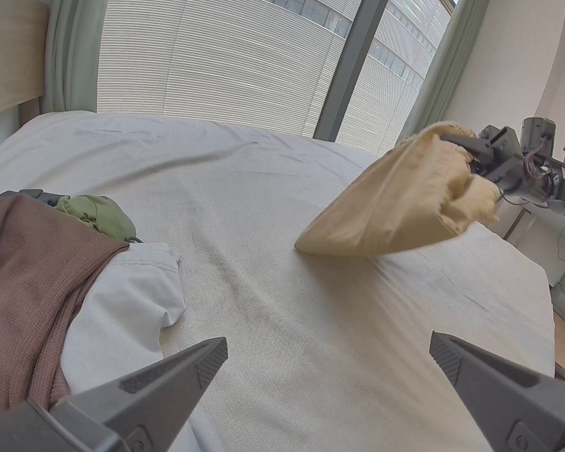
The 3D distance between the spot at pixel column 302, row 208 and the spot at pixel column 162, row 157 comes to 35.2 cm.
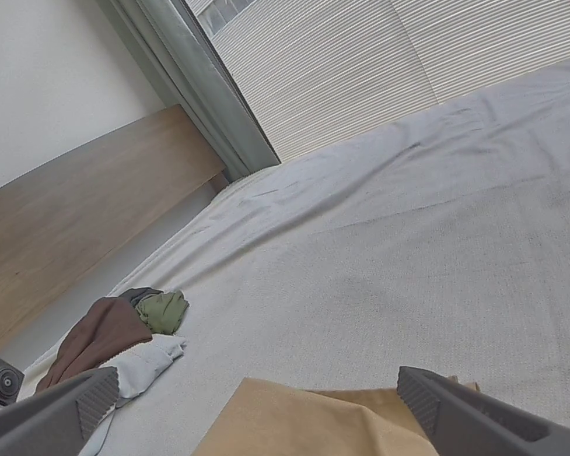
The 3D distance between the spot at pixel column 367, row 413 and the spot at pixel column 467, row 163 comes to 43.9 cm.
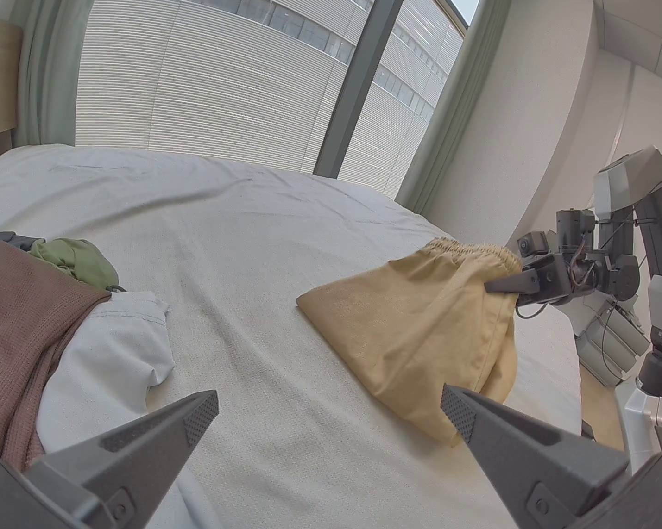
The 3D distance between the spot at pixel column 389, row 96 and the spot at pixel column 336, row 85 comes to 38.4 cm.
